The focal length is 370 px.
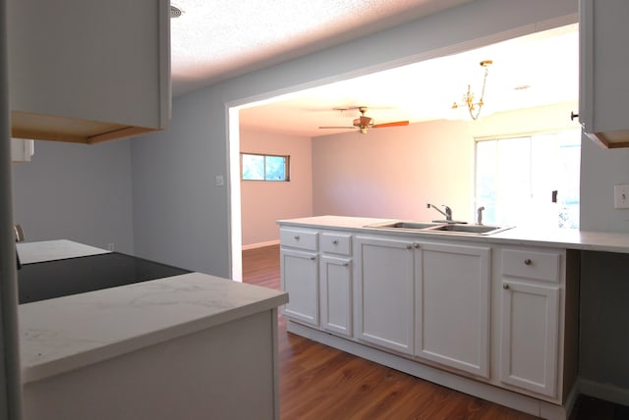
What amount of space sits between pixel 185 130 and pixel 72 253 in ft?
8.97

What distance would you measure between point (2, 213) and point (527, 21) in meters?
2.45

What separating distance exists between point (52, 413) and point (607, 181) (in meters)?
2.42

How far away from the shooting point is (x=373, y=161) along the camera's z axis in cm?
759

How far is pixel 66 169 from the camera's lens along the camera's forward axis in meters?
4.59

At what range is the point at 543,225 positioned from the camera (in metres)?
5.68

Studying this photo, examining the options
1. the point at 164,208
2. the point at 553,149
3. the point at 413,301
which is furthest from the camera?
the point at 553,149

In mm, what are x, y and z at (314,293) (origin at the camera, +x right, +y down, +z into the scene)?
(-4, 603, 2691)

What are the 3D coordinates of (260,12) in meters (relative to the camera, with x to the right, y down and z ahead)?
(-0.34, -1.25, 2.36)

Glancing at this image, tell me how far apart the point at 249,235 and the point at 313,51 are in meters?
4.83

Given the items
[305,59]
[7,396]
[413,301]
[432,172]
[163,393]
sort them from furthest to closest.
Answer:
[432,172] → [305,59] → [413,301] → [163,393] → [7,396]

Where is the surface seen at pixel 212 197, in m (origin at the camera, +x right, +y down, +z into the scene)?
(-1.06, -0.13, 3.90)

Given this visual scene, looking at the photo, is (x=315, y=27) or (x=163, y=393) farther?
(x=315, y=27)

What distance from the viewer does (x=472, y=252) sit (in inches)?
76.4

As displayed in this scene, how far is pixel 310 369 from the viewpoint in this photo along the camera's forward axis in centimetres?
232

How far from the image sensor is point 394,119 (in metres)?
6.40

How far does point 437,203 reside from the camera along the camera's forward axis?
6715 millimetres

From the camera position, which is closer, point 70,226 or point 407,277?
point 407,277

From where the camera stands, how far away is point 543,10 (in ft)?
6.57

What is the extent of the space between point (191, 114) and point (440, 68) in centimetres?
264

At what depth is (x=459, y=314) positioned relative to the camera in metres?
2.01

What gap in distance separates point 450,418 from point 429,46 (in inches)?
85.1
